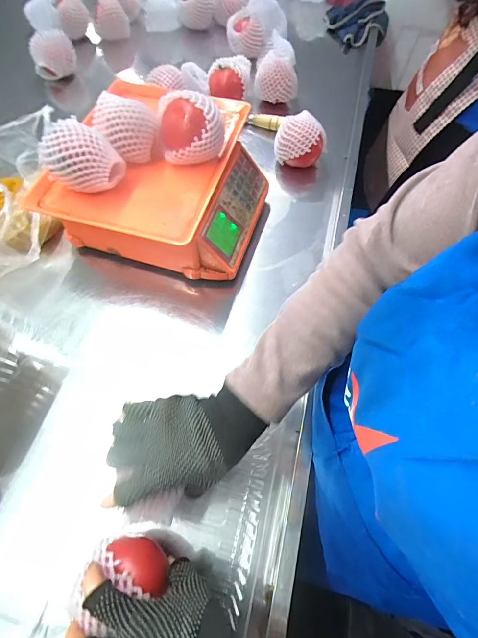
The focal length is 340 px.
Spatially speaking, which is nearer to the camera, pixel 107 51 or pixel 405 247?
pixel 405 247

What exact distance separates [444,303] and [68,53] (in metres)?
0.93

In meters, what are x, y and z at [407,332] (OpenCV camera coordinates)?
(0.113, 0.009, 0.228)

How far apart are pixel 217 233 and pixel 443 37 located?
786 mm

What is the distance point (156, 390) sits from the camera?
0.52 meters

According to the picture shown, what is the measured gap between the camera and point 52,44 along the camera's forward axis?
72.1 cm

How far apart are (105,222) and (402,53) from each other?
1086 mm

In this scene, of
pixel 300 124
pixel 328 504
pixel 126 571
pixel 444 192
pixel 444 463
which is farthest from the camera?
pixel 300 124

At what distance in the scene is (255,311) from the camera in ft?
1.69

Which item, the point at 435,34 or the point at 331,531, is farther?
the point at 435,34

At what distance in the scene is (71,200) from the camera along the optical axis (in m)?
0.45

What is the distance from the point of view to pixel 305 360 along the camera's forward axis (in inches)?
12.30

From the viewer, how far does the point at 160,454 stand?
0.968ft

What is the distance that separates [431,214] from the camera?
256mm

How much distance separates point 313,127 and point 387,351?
1.668 ft

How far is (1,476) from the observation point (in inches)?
16.98

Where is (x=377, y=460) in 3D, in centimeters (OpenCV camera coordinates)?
(8.8, 9.0, 21.5)

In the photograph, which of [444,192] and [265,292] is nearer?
[444,192]

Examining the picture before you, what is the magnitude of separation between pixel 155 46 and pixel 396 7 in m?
0.63

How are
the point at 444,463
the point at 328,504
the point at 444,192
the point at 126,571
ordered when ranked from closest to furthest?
the point at 444,463 → the point at 444,192 → the point at 126,571 → the point at 328,504

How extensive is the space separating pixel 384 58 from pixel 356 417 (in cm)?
115.9

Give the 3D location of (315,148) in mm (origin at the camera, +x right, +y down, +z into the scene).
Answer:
(138, -307, 608)

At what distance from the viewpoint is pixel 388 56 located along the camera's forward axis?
98.7cm
